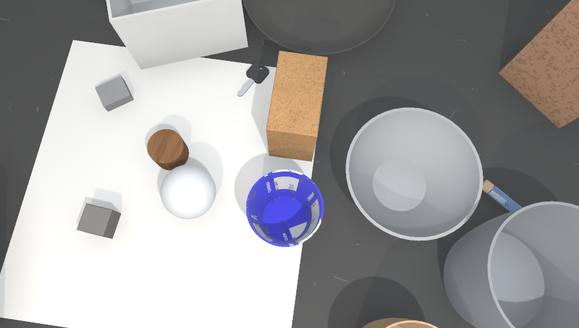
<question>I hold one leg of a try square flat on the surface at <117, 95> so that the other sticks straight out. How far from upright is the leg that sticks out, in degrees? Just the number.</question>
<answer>0</answer>
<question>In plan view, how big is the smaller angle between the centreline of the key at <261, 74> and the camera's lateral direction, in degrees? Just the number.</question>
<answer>53</answer>
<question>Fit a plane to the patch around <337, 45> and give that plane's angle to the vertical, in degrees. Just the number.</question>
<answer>65</answer>
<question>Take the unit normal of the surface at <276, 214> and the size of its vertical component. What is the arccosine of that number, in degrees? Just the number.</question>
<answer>0</answer>
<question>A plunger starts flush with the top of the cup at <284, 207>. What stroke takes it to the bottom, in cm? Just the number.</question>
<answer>7</answer>
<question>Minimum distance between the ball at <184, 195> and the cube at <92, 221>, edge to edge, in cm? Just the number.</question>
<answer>5</answer>
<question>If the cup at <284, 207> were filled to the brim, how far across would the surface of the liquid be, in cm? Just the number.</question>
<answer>7</answer>
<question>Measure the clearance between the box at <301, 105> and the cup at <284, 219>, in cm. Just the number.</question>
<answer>3</answer>
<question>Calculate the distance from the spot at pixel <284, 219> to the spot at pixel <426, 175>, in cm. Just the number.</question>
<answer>16</answer>
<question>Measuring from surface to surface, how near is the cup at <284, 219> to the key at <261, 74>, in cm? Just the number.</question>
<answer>13</answer>
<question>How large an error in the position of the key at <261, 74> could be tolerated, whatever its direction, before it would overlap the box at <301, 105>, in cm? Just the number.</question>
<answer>2</answer>
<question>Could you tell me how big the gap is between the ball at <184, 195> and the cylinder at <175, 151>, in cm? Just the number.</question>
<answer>1</answer>
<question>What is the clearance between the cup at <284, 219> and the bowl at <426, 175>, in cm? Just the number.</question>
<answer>3</answer>
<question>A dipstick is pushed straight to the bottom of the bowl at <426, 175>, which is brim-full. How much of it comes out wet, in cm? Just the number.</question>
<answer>6</answer>
